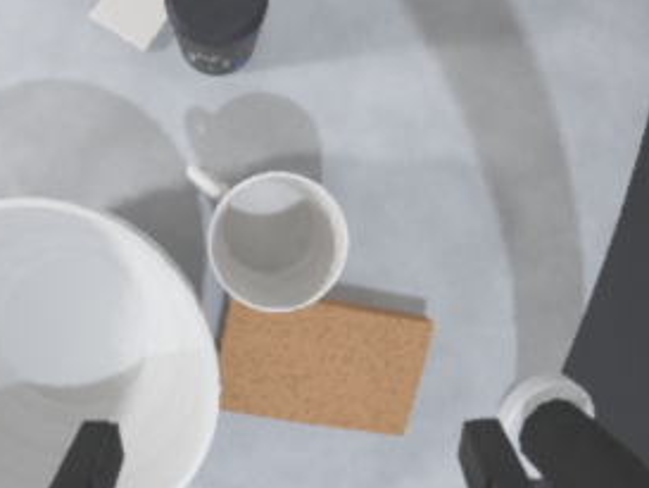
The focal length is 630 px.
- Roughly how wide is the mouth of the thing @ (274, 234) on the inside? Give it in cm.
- 7.9 cm
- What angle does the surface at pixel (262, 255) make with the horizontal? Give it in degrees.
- 1°
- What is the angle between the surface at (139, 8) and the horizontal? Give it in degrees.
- 0°
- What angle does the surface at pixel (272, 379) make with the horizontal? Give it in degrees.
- 0°
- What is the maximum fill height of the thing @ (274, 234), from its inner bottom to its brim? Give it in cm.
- 7.6 cm
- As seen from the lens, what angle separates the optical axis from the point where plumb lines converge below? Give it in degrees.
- 13°
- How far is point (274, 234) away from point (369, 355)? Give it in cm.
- 11.1 cm
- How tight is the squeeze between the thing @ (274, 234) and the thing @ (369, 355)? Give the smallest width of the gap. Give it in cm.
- 0.5 cm
